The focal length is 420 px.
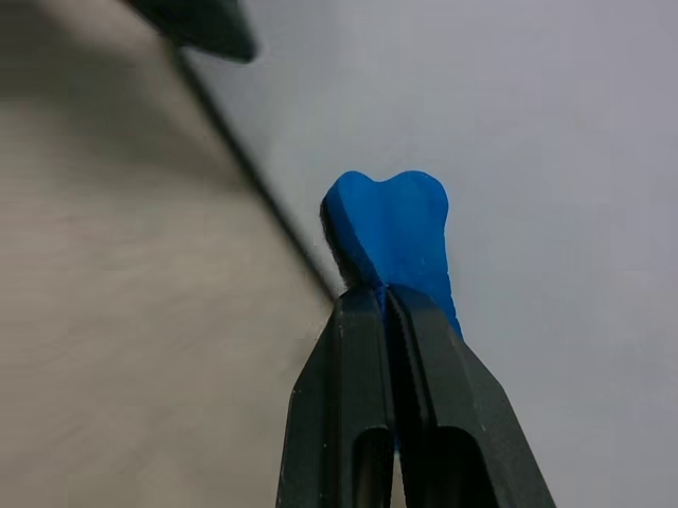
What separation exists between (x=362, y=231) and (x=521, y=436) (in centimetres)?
6.5

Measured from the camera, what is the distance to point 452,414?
0.061 metres

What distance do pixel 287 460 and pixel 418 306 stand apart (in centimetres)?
3.8

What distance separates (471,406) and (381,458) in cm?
1.6

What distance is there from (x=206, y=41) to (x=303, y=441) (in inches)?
5.38

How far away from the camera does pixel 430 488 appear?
64mm

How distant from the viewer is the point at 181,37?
0.142 meters

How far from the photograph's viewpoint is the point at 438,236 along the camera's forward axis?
118 mm

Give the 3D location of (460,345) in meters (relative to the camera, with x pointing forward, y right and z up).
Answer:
(0.074, 0.022, -0.016)

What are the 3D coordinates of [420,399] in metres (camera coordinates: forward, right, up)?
(0.064, 0.013, -0.023)

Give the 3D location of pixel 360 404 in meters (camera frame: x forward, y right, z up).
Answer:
(0.062, 0.004, -0.023)

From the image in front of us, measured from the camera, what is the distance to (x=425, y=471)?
0.064m

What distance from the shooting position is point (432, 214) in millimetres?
122

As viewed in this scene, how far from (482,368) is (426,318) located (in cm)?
1.3

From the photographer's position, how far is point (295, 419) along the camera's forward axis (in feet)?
0.207

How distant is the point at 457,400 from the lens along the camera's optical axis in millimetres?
64

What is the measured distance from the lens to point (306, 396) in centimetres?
6.6

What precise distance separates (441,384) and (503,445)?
0.039 ft
